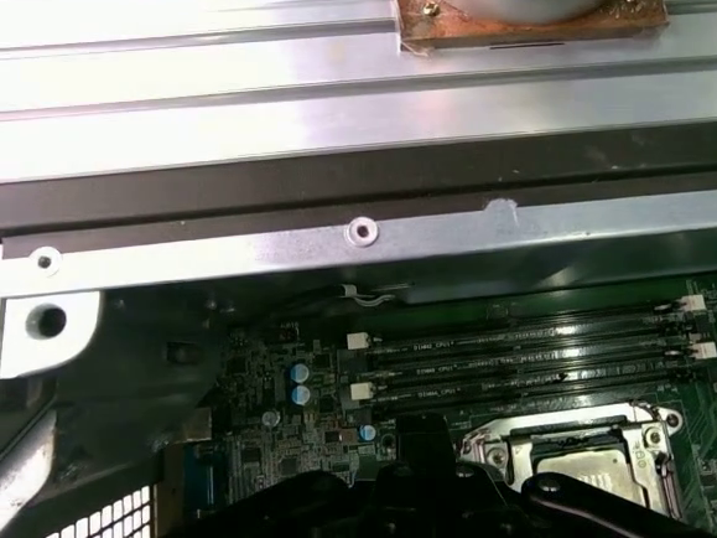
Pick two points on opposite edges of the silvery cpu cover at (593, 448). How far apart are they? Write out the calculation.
Actual span ≈ 8.4 cm
Opposite edges: (477, 428), (672, 462)
Span in pixels = √((672 − 477)² + (462 − 428)²) = 198 px
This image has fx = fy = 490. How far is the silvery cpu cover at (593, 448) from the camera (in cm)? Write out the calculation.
Depth = focal length × actual span / span in pixels = 490 × 8.4 / 198 = 20.8 cm
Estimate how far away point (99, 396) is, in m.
0.103
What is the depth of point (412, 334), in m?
0.221
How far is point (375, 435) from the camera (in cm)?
21.1
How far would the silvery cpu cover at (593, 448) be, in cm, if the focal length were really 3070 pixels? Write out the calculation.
Depth = focal length × actual span / span in pixels = 3070 × 8.4 / 198 = 130.2 cm
